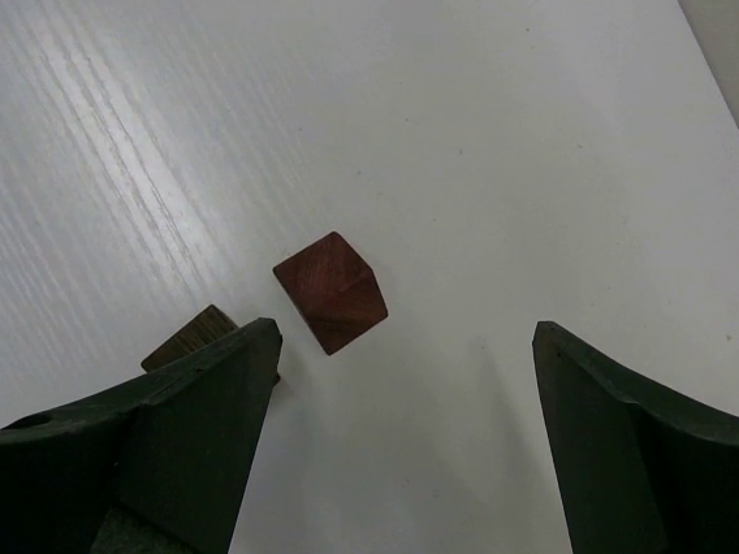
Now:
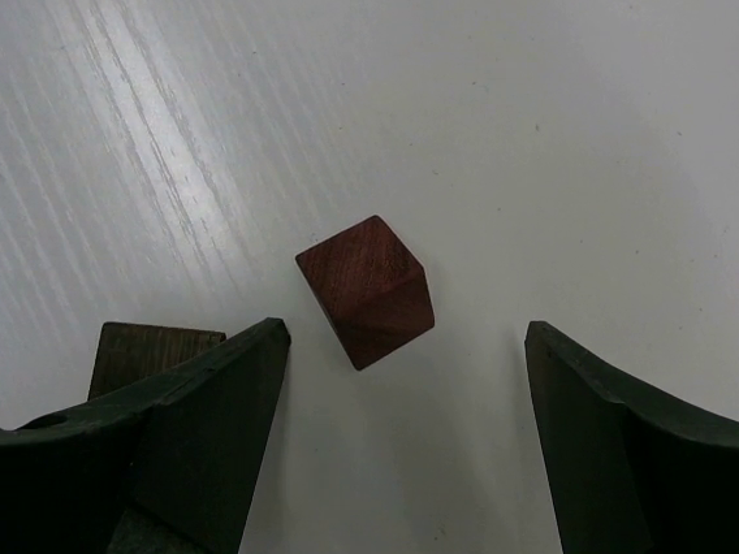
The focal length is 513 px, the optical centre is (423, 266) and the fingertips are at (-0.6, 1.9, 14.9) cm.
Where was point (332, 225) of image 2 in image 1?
[299, 242]
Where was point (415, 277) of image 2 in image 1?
[366, 277]
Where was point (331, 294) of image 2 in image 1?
[302, 295]
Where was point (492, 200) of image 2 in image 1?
[428, 213]
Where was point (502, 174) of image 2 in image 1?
[436, 192]
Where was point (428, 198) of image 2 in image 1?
[376, 215]
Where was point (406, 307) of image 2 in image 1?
[362, 302]
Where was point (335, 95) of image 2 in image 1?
[294, 139]
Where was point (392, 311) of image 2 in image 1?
[351, 305]
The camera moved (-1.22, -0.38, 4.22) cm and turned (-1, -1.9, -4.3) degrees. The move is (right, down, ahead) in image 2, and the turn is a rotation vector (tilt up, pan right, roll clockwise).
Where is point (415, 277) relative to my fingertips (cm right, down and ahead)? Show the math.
Match in image 1: (366, 277)
Lens distortion: small
With the camera's turn undone = (366, 277) rotated by (1, 1.9, 4.3) degrees = (383, 264)
Parallax in x = 383 - 415 = -32 px
Pixels from centre = 383 - 423 = -40 px
Depth = (focal length * move right - pixels from centre * move ahead) / parallax = (513 * (-1.22) - (-40) * 4.22) / (-32) = (-625.86 - (-168.8)) / (-32) = -457.06 / (-32) = 14.3 cm
Right of the camera = (x - centre x) * depth / focal length = (415 - 423) * 14.3 / 513 = -0.2 cm
Down from the camera = (y - centre y) * depth / focal length = (277 - 266) * 14.3 / 513 = 0.3 cm
From the fingertips = (right, down, depth) - fingertips = (-0.2, 0.3, 14.3) - (-0.6, 1.9, 14.9) = (0.4, -1.6, -0.6) cm
Between the fingers? maybe
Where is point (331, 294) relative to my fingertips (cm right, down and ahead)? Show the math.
Match in image 1: (302, 295)
Lens distortion: small
With the camera's turn undone = (302, 295) rotated by (1, 1.9, 4.3) degrees = (318, 277)
Parallax in y = 277 - 294 = -17 px
Pixels from centre = 277 - 266 = 11 px
Depth = (focal length * move down - pixels from centre * move ahead) / parallax = (513 * (-0.38) - 11 * 4.22) / (-17) = (-194.94 - 46.42) / (-17) = -241.36 / (-17) = 14.2 cm
Right of the camera = (x - centre x) * depth / focal length = (331 - 423) * 14.2 / 513 = -2.5 cm
Down from the camera = (y - centre y) * depth / focal length = (294 - 266) * 14.2 / 513 = 0.8 cm
From the fingertips = (right, down, depth) - fingertips = (-2.5, 0.8, 14.2) - (-0.6, 1.9, 14.9) = (-1.9, -1.1, -0.7) cm
Between the fingers? maybe
